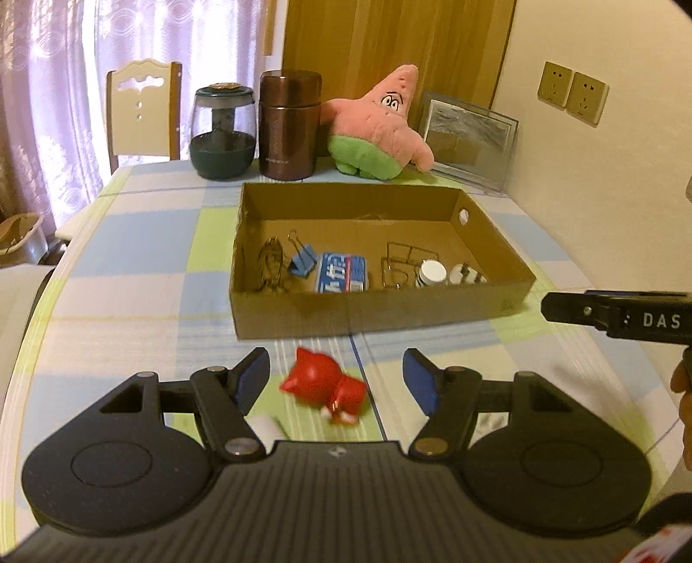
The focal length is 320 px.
is the camera less than 200 centimetres away from the spot at pixel (102, 186)
yes
How far do you reckon the cardboard box seen at (376, 312) is from the red figurine seen at (325, 386)? Round it. Say it as you would aloud.
nine centimetres
Of the red figurine seen at (325, 386) and the cardboard box seen at (376, 312), which sits deeper in the scene?
the cardboard box
Kindly provide the distance between the spot at pixel (490, 332) and the spot at pixel (96, 246). Round it. Say it as you would aloud.
fifty-three centimetres
Which of the two, the spot at pixel (432, 149) or the spot at pixel (450, 336), is further from the camera?
the spot at pixel (432, 149)
So how far is the spot at pixel (432, 149) from the spot at pixel (183, 277)? Round it. Say it as you would aloud.
fifty-six centimetres
How far off is the spot at pixel (183, 277) from whoever took this picture? Round it. Say it as you would aloud.
thirty-five centimetres
